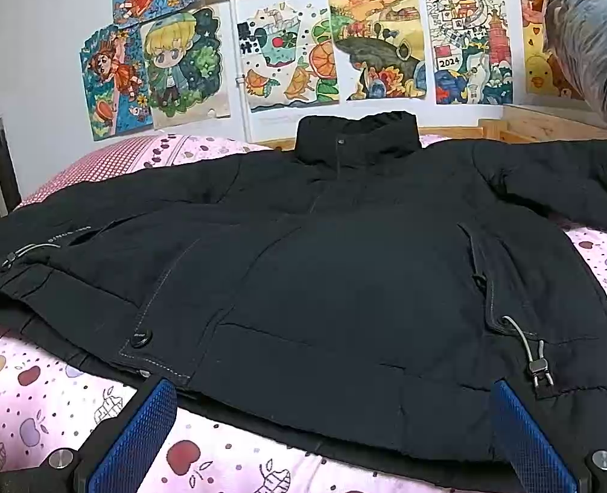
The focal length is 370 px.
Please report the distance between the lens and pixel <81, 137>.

109 cm

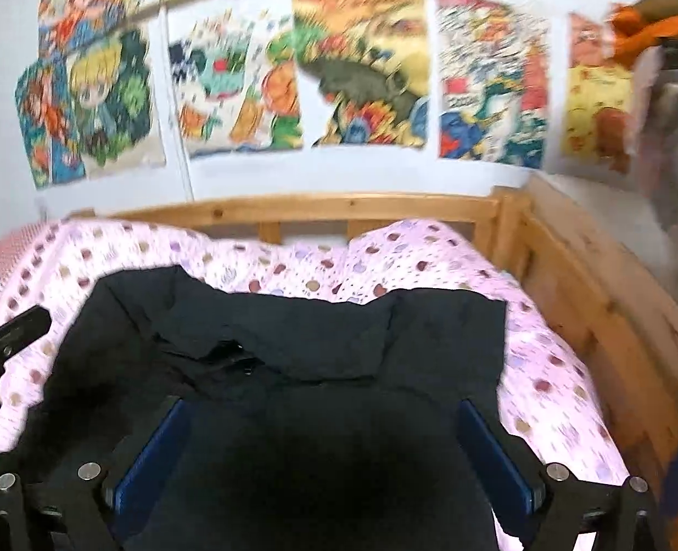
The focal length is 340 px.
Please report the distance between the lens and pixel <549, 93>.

55 cm

